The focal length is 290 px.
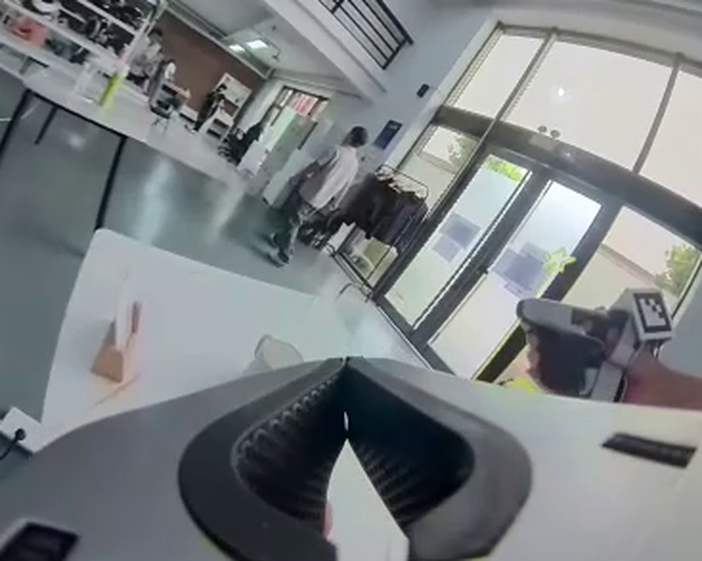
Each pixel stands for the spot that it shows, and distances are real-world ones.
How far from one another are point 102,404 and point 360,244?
3.942 meters

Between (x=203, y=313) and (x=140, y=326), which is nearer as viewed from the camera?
(x=140, y=326)

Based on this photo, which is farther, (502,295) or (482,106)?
(482,106)

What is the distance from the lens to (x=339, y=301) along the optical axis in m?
3.196

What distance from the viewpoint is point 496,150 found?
2994mm

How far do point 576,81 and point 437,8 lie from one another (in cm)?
287.1

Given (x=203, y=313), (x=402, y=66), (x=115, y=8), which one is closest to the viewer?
(x=203, y=313)

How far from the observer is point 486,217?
3.025m

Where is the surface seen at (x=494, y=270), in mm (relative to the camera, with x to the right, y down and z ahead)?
(1508, -61, 2919)

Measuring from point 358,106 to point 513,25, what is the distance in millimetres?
2831

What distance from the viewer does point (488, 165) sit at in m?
3.074

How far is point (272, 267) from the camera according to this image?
2.859 m

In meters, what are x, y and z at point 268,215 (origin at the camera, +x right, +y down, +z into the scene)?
(-1.233, -0.949, 4.143)

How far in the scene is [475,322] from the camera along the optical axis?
2.975 meters

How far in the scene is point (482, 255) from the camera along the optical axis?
2997 mm

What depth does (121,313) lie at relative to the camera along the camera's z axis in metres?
0.318

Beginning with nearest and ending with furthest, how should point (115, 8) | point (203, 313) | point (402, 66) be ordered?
point (203, 313)
point (115, 8)
point (402, 66)

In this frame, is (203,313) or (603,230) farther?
(603,230)

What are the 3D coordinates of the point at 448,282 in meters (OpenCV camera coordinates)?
(1.084, 0.041, 3.190)

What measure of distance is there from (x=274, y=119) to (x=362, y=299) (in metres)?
4.796

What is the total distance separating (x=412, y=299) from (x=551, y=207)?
184.0cm

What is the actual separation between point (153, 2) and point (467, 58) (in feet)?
13.905

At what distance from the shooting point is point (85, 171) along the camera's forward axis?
5.715 ft
